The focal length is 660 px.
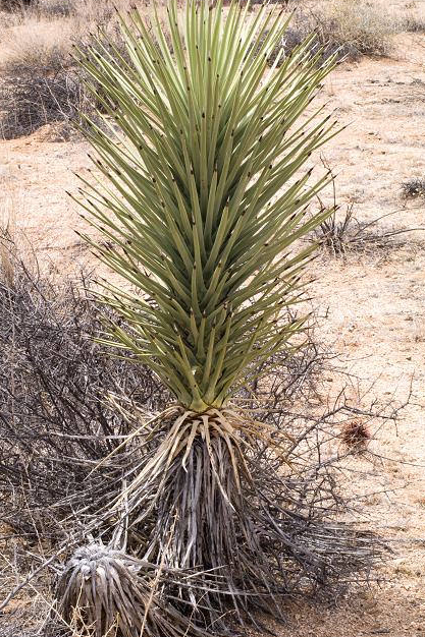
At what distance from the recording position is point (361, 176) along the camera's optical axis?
7.18 m

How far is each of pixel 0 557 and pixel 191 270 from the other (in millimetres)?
1608

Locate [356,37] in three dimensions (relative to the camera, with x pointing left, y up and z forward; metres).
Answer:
(-2.41, 4.72, 11.20)

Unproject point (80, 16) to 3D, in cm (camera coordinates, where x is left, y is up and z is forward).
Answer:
(240, 547, 1205)

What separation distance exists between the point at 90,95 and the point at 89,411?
725 cm

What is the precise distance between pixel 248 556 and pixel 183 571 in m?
0.30

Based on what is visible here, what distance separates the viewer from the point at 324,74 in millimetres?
2082

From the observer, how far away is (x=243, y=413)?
2.72 meters

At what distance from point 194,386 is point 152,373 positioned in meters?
1.10

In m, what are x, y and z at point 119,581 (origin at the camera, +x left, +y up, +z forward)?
(0.28, -0.80, 1.98)

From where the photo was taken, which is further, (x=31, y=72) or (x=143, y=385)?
(x=31, y=72)

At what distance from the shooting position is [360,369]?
4.29 m

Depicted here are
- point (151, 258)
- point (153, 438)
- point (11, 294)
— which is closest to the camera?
point (151, 258)

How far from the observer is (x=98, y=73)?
202 cm

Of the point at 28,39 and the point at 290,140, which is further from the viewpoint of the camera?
the point at 28,39

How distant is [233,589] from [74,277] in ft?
10.7

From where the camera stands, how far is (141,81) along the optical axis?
1.96 metres

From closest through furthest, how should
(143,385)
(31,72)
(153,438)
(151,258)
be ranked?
(151,258)
(153,438)
(143,385)
(31,72)

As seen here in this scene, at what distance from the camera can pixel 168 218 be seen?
1.86 metres

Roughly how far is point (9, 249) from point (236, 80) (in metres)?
2.89

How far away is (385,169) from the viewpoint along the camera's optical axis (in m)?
7.33

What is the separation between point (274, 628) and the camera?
7.66ft

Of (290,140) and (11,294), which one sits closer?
(290,140)
